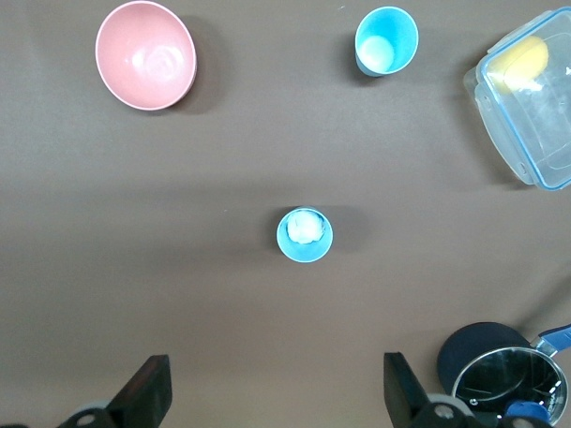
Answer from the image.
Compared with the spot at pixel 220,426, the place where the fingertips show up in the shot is higher.
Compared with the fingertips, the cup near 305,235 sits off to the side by 1.9 cm right.
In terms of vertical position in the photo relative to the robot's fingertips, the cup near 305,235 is further up.
